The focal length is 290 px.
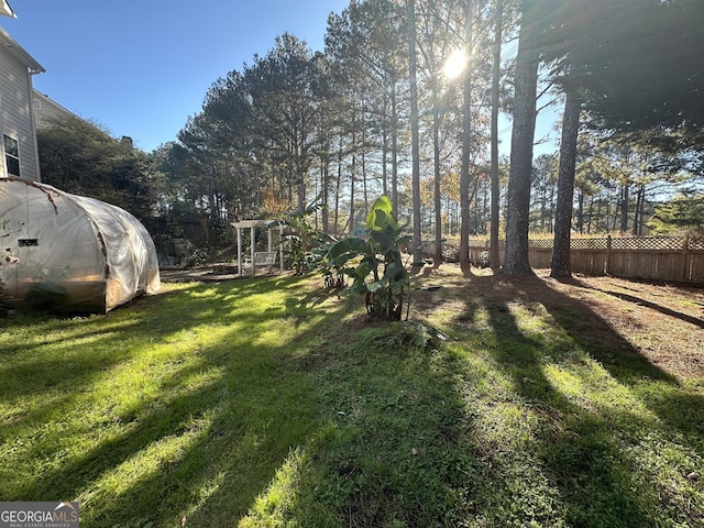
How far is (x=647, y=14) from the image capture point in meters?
3.13

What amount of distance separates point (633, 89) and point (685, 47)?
520 mm

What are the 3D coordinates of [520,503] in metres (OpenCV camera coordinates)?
(0.82, 1.16, 1.42)

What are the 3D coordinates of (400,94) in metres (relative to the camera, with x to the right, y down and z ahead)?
(2.27, -7.87, 13.55)

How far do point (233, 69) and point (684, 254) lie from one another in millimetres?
22872

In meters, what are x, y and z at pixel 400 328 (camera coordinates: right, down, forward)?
(0.61, 0.80, 3.65)

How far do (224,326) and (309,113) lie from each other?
16236 millimetres

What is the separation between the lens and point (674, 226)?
11344 mm

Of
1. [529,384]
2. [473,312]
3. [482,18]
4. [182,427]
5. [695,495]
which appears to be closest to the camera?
[695,495]

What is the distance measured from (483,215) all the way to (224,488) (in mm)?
44874

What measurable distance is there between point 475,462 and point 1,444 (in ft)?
9.73

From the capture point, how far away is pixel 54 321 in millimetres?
4539

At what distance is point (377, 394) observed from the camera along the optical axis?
2.41m

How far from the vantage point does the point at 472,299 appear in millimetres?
5492

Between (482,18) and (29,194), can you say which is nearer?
(29,194)

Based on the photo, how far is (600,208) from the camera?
33375 mm

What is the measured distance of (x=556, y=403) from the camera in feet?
7.23

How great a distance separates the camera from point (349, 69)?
44.8 feet

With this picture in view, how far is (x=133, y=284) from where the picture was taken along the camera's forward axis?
5.82 meters

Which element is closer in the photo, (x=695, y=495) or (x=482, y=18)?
(x=695, y=495)

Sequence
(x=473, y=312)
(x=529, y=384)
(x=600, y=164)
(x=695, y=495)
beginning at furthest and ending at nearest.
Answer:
1. (x=600, y=164)
2. (x=473, y=312)
3. (x=529, y=384)
4. (x=695, y=495)

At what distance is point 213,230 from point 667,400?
20.6 m
